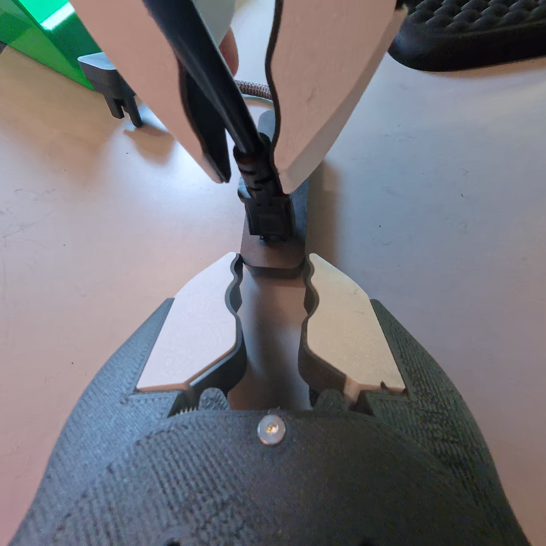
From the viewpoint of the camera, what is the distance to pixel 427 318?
13.9 cm

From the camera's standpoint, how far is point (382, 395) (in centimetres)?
6.1

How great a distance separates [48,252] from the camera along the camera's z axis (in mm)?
171

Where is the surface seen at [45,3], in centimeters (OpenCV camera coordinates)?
(-25.8, -30.5, 25.9)

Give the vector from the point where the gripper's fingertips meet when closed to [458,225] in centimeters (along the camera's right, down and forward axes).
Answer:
(12.5, -2.3, 1.0)

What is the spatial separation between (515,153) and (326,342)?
0.702ft

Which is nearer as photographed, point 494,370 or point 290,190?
point 290,190

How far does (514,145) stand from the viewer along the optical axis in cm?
16.9

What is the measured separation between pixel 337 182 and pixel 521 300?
0.136m

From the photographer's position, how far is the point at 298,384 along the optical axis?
13.4 cm

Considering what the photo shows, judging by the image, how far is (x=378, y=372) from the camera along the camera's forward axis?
66 millimetres

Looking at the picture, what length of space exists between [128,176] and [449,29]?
0.916ft

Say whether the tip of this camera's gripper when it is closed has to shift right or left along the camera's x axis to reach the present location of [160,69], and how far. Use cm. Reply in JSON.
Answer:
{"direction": "left", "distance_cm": 2.8}

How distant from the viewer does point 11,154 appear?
7.93 inches

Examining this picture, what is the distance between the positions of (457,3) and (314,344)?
0.993 feet

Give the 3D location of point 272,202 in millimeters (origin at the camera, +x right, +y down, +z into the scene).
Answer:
(0, -30, 97)

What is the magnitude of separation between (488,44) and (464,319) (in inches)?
8.65

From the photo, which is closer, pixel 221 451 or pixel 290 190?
pixel 221 451

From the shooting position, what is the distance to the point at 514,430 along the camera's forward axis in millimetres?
120

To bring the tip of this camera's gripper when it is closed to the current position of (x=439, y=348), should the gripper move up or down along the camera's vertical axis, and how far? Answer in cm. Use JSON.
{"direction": "down", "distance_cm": 5.3}

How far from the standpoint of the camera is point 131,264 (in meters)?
0.164

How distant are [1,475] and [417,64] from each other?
0.407 m

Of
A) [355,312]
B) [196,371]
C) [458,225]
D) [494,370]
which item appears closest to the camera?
[196,371]

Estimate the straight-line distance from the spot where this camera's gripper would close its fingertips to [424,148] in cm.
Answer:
14.6

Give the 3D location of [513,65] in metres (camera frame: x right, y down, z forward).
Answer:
(0.200, -0.172, 0.190)

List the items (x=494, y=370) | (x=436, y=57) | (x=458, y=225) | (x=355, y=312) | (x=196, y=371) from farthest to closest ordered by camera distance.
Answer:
(x=436, y=57), (x=458, y=225), (x=494, y=370), (x=355, y=312), (x=196, y=371)

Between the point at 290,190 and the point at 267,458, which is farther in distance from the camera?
the point at 290,190
